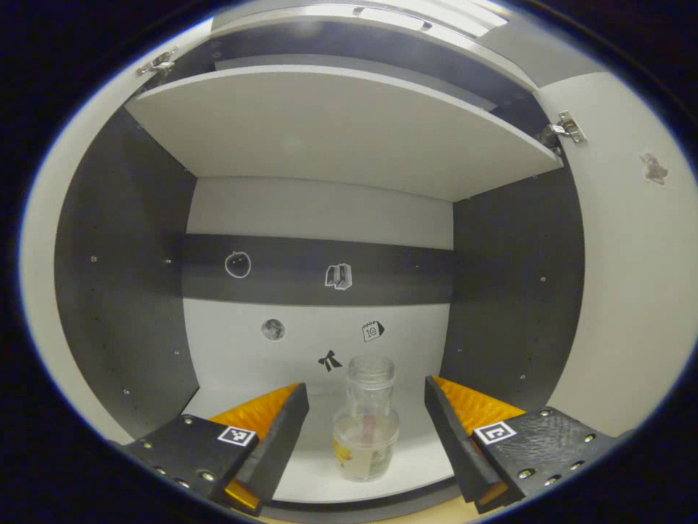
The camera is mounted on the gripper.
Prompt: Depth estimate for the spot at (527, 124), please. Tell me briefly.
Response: 9 inches, roughly.

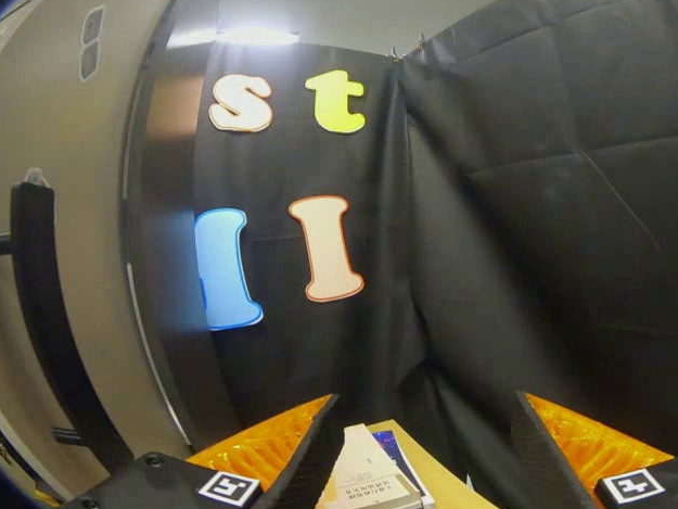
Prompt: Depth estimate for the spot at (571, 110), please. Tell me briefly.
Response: 20 inches, roughly.

